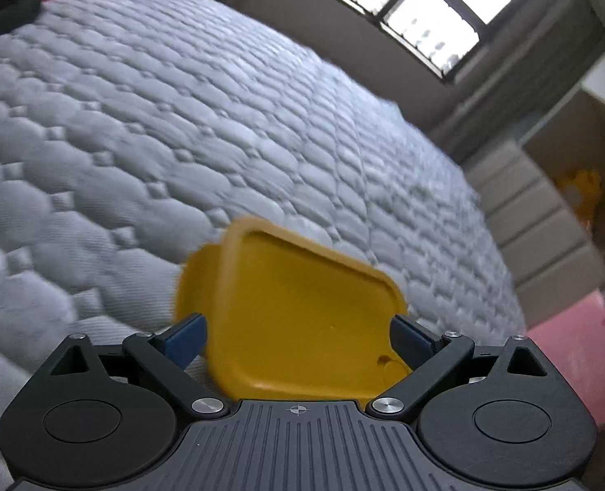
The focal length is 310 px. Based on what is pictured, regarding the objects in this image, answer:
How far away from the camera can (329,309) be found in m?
0.237

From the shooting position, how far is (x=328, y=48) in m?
1.701

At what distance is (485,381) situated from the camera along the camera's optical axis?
0.064 metres

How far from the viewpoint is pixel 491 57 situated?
1514mm

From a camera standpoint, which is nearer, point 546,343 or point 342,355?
point 342,355

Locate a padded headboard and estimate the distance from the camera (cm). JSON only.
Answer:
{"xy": [531, 226], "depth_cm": 91.4}

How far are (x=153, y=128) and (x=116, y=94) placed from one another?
0.290 ft

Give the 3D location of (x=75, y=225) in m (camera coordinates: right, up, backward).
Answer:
(-0.193, 0.017, -0.208)

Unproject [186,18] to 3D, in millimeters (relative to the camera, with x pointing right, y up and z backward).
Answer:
(-311, 613, -616)

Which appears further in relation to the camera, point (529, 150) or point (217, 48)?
point (529, 150)

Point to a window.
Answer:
[419,17]

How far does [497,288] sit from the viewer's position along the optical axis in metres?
0.700

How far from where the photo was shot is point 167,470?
39 millimetres

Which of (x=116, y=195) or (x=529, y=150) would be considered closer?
(x=116, y=195)

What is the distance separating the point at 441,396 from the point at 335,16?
6.936 feet

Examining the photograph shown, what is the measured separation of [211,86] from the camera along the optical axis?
1.521 feet

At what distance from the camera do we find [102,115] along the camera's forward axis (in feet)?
0.941

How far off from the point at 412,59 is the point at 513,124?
0.862 m

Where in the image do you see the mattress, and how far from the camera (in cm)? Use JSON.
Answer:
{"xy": [133, 156], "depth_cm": 28.5}

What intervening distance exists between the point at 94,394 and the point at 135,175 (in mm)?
273
